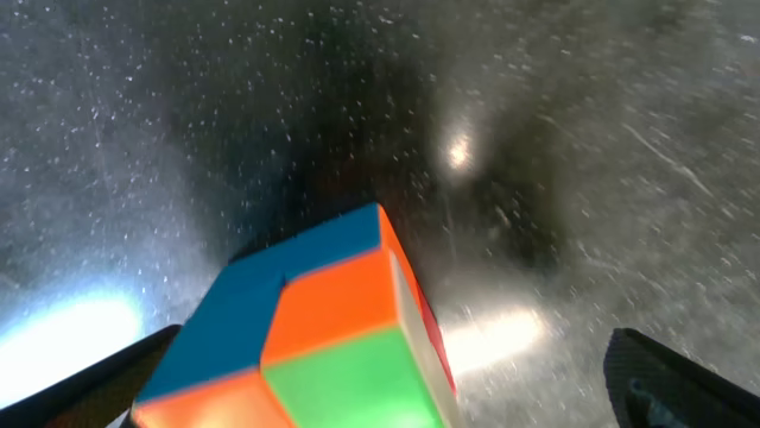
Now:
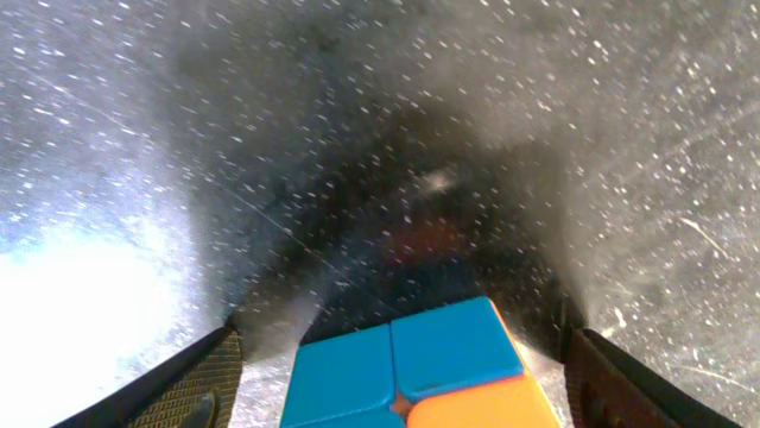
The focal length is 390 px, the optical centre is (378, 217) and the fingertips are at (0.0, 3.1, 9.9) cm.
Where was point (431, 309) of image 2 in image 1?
[328, 220]
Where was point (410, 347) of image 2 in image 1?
[302, 250]
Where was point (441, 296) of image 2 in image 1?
[335, 209]
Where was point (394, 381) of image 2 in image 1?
[283, 273]
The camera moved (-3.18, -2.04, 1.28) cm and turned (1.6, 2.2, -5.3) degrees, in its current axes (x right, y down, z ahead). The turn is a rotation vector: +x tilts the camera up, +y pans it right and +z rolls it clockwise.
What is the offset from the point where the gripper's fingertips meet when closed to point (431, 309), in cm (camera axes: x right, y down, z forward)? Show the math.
Same point in image 1: (328, 220)
Lens distortion: small
Without the rotation = (328, 220) rotated by (-1.6, -2.2, 5.3) degrees = (312, 226)
Disparity in x = 312 - 431 = -119 px
Pixels from centre = 312 - 378 = -66 px
Depth = (focal length * move right - pixels from centre * move ahead) / disparity = (390 * (-3.18) - (-66) * 1.28) / (-119) = (-1240.2 - (-84.48)) / (-119) = -1155.72 / (-119) = 9.7 cm
Right of the camera = (x - centre x) * depth / focal length = (431 - 378) * 9.7 / 390 = 1.3 cm
Down from the camera = (y - centre y) * depth / focal length = (309 - 217) * 9.7 / 390 = 2.3 cm
From the fingertips = (right, down, depth) - fingertips = (1.3, 2.3, 9.7) - (0.0, 3.1, 9.9) = (1.3, -0.8, -0.2) cm
Between the fingers? yes
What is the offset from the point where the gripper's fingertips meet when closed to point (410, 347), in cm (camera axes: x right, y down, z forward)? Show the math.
Same point in image 1: (302, 250)
Lens distortion: small
Without the rotation = (302, 250) rotated by (-1.6, -2.2, 5.3) degrees = (283, 253)
Disparity in x = 283 - 410 = -127 px
Pixels from centre = 283 - 378 = -95 px
Depth = (focal length * move right - pixels from centre * move ahead) / disparity = (390 * (-3.18) - (-95) * 1.28) / (-127) = (-1240.2 - (-121.6)) / (-127) = -1118.6 / (-127) = 8.8 cm
Right of the camera = (x - centre x) * depth / focal length = (410 - 378) * 8.8 / 390 = 0.7 cm
Down from the camera = (y - centre y) * depth / focal length = (347 - 217) * 8.8 / 390 = 2.9 cm
From the fingertips = (right, down, depth) - fingertips = (0.7, 2.9, 8.8) - (0.0, 3.1, 9.9) = (0.7, -0.2, -1.1) cm
Between the fingers? yes
